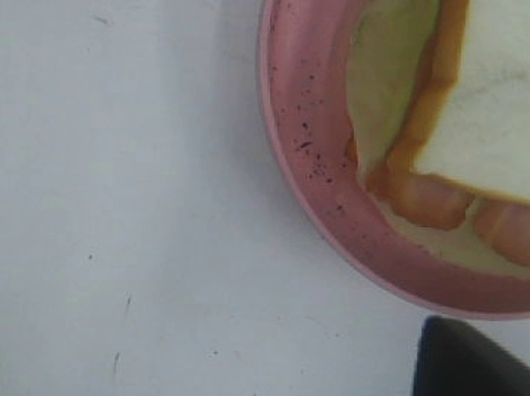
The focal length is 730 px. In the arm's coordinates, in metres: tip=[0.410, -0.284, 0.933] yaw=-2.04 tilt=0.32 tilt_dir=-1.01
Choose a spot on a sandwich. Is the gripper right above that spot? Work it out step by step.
Sandwich: pixel (511, 66)
Spot straight below the gripper: (121, 215)
Offset right in the picture ≈ 0.141 m
Offset up in the picture ≈ 0.060 m
Picture right, in the arm's axes = (cos(yaw), sin(yaw)) = (cos(-2.04), sin(-2.04)) = (-0.452, -0.892)
Picture up, in the arm's axes = (-sin(yaw), cos(yaw)) = (0.892, -0.452)
Move = offset right * picture right + offset up * picture up = 0.141 * (-0.452, -0.892) + 0.060 * (0.892, -0.452) = (-0.010, -0.153) m
Target = tip + move = (0.410, -0.284) + (-0.010, -0.153) = (0.400, -0.437) m
Length of the move = sqrt((-0.010)^2 + (-0.153)^2) = 0.153 m
Lined up (within 0.02 m)? 0.153 >= 0.02, so no
